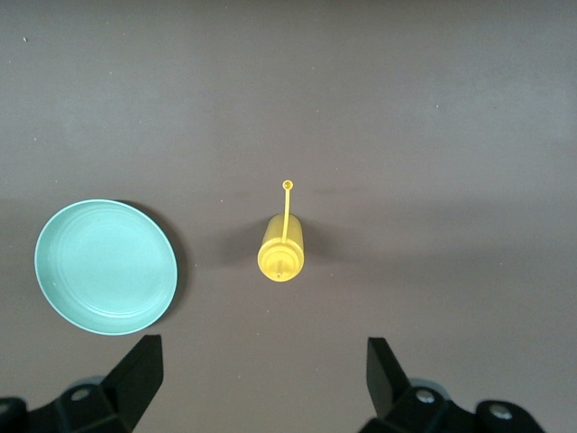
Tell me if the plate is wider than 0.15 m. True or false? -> True
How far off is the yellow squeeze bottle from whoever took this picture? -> 0.346 m
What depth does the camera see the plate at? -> 0.501 m
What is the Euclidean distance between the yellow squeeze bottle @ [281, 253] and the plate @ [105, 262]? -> 0.304 m
